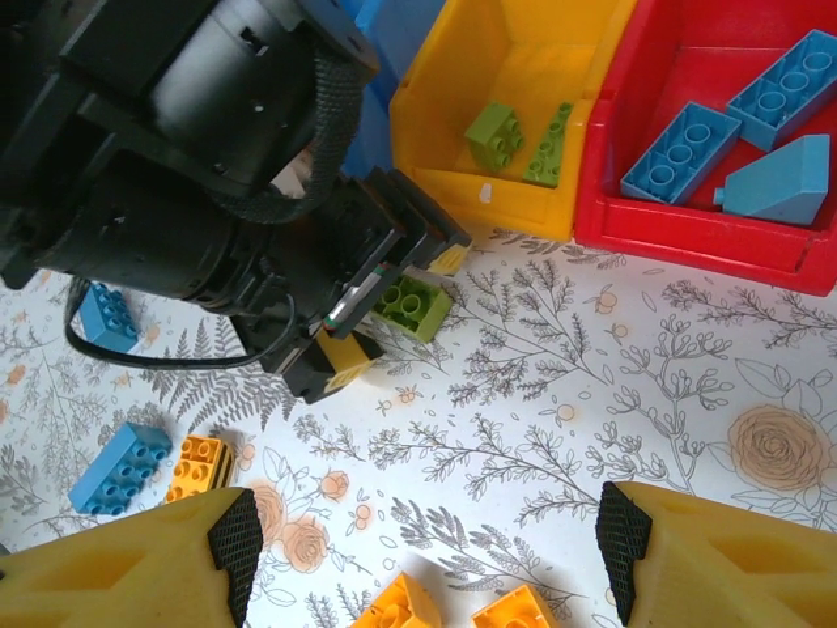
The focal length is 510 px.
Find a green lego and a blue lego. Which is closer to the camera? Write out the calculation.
Green lego: pixel (495, 138), depth: about 32.9 cm
Blue lego: pixel (780, 101), depth: about 27.7 cm
Comparison: 27.7 < 32.9
Closer to the camera: blue lego
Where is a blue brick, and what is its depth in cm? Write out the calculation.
Position in the image: (672, 169)
Opposite edges: (658, 137), (704, 178)
Size in the image = sqrt((704 - 658)^2 + (178 - 137)^2) = 62 px
Real size: about 3.5 cm
Depth = focal length * real size / size in the image = 510 * 3.5 / 62 = 28.8 cm
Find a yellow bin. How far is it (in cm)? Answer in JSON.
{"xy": [530, 55], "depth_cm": 38.2}
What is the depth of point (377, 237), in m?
0.221
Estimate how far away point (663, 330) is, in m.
0.275
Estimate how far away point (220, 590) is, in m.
0.077
